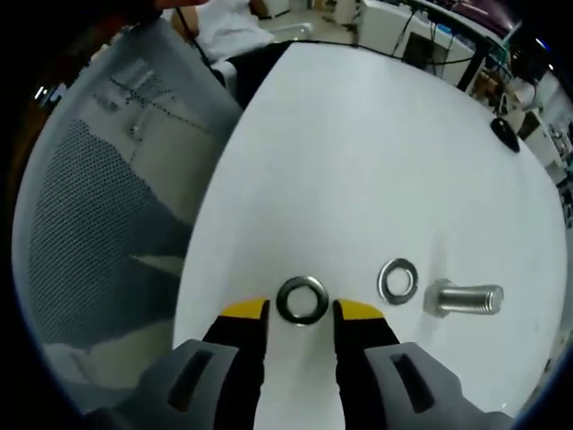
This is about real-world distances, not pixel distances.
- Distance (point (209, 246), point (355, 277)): 109 mm
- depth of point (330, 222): 135 mm
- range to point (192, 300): 123 mm
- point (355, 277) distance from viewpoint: 123 mm
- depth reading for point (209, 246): 135 mm
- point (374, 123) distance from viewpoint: 162 mm
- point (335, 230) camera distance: 133 mm
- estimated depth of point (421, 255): 123 mm
